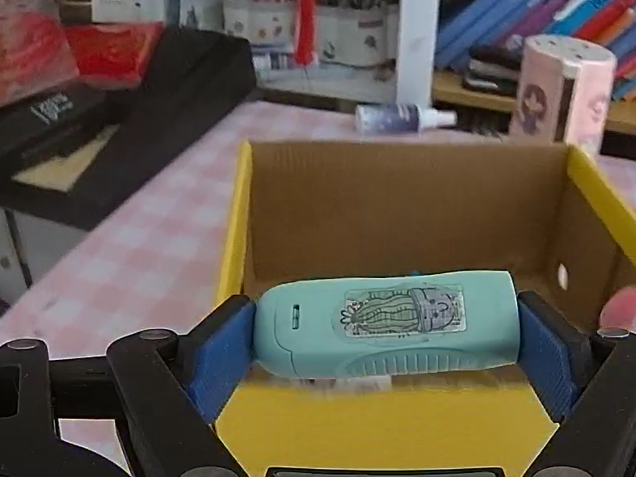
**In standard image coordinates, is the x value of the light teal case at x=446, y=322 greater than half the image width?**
Yes.

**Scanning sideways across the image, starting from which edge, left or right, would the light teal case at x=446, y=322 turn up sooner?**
Right.

